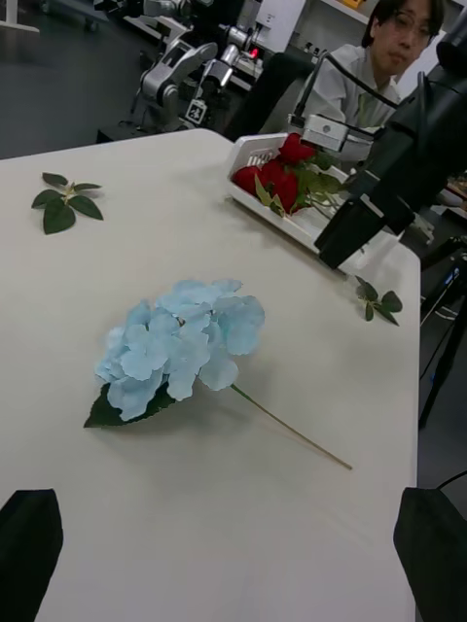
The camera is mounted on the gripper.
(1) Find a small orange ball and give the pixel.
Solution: not in frame
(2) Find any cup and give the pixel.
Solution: not found
